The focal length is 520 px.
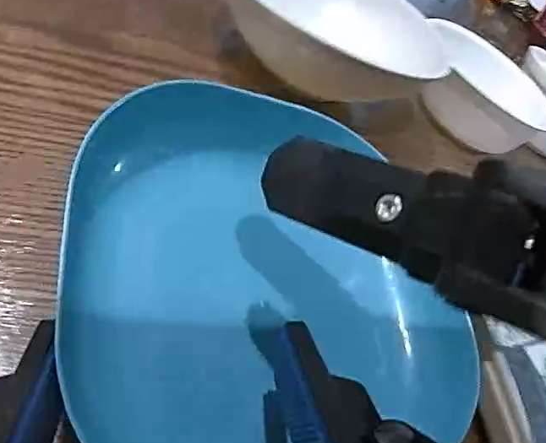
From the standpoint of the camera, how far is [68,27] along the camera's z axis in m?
0.243

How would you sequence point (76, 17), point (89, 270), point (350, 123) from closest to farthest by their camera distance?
point (89, 270)
point (76, 17)
point (350, 123)

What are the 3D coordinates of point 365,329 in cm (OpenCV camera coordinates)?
(3.1, 3.6, 16.8)

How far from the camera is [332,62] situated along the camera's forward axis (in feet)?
0.740

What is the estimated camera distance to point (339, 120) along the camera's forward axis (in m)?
0.286

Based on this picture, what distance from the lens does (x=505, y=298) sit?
7.4 centimetres

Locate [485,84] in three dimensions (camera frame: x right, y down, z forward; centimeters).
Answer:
(16.8, -10.2, 36.9)

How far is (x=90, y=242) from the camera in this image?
139mm

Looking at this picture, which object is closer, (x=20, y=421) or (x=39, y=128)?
(x=20, y=421)

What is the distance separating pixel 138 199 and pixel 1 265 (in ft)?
0.164

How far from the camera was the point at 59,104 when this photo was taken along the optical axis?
8.06 inches

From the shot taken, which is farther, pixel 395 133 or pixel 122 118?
pixel 395 133

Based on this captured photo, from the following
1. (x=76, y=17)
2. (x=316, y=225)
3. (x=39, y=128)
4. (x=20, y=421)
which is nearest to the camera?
(x=20, y=421)

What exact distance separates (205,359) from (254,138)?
7.6 centimetres

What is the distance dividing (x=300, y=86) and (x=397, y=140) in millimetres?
77

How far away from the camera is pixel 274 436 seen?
0.439ft

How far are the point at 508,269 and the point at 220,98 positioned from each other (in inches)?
4.49

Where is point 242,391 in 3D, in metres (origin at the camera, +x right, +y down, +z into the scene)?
(-0.007, 0.047, 0.139)

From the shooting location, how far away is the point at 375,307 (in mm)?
174

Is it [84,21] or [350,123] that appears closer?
[84,21]

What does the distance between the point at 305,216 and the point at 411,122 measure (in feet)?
0.768

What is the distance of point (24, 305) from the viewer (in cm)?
14.4

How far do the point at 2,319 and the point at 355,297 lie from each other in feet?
0.372
